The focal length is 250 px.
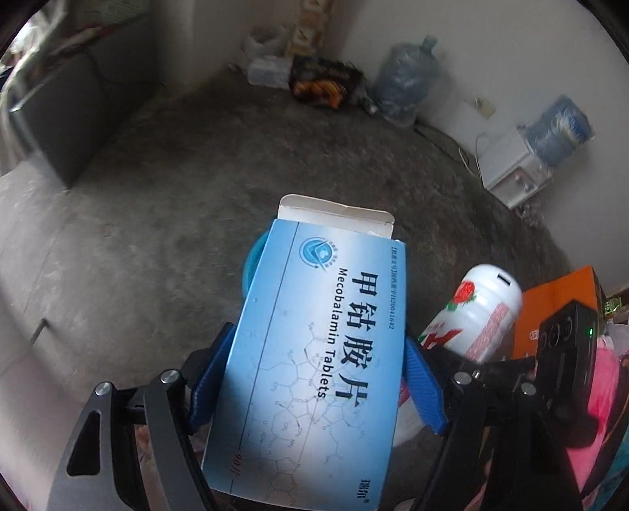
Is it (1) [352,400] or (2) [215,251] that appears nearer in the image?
(1) [352,400]

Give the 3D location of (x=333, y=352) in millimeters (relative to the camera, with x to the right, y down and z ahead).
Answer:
(7, 37, 91)

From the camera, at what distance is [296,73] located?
0.80m

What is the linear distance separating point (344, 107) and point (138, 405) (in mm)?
1172

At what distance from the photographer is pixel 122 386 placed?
0.40 metres

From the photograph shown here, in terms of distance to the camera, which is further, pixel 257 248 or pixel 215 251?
pixel 215 251

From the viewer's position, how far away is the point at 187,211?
610mm

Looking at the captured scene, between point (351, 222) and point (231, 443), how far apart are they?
118 mm

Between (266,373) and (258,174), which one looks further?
(258,174)

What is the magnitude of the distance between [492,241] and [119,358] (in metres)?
1.40

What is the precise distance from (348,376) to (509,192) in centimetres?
144.8

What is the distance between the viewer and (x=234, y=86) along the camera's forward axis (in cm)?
86.1

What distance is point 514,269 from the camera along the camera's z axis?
922 millimetres

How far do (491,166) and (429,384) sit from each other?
4.678ft

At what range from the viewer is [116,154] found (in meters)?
0.61

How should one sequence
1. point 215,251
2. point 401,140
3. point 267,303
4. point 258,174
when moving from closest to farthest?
point 267,303, point 215,251, point 258,174, point 401,140

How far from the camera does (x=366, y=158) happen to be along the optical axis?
2.832ft

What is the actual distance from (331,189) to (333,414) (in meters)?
0.73

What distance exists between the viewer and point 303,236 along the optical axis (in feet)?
0.39

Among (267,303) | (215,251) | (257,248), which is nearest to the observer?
(267,303)

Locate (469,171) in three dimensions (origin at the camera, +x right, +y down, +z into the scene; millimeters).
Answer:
(810, -450, 1082)

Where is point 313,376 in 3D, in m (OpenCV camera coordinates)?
(0.000, 0.045, 0.085)

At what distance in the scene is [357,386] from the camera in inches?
3.31
